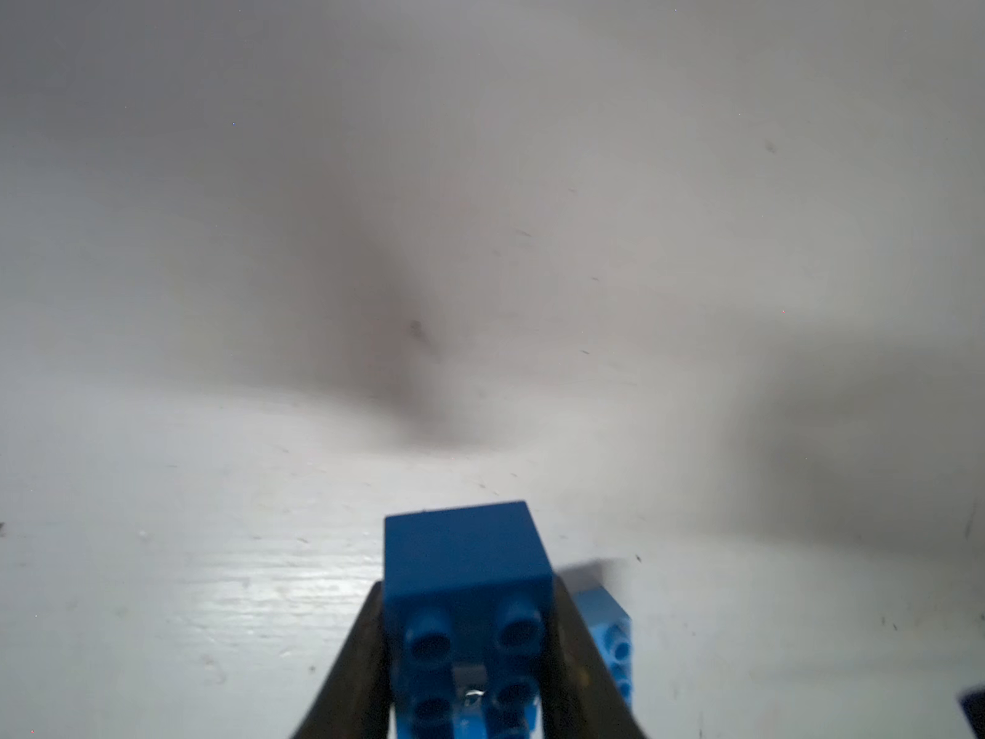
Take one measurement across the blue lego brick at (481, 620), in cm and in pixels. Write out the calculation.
Physical size ~ 2.9 cm
Edges: (383, 620), (544, 620)
Apparent size = 544 - 383 = 161 px
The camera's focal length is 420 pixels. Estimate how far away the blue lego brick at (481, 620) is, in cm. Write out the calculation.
Depth = focal length * physical size / apparent size = 420 * 2.9 / 161 = 7.6 cm
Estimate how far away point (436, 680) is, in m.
0.076
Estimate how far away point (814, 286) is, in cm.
18.2
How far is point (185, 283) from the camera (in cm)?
12.7
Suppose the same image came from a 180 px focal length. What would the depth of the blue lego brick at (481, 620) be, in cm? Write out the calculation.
Depth = focal length * physical size / apparent size = 180 * 2.9 / 161 = 3.2 cm
